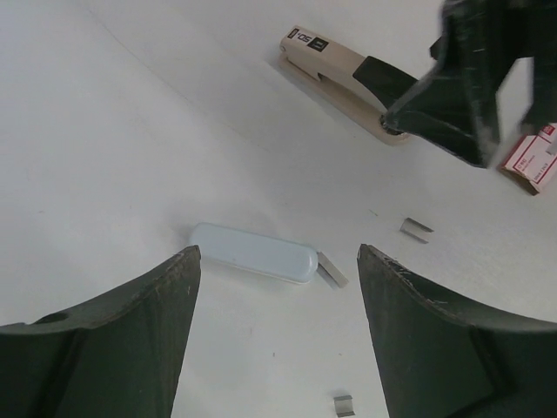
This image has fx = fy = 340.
Could you estimate how far the table at (x=287, y=366) is from the camera? Measure in metres. Answer: 0.283 m
What's the range from the camera to the metal staple strip at (x=331, y=271)? Measure in metres. Answer: 0.298 m
How far away from the viewer does the surface at (x=398, y=17) sit? Measure in metres. Answer: 0.357 m
Say which is more distant from the camera: the surface at (x=485, y=34) or the surface at (x=297, y=361). Answer: The surface at (x=297, y=361)
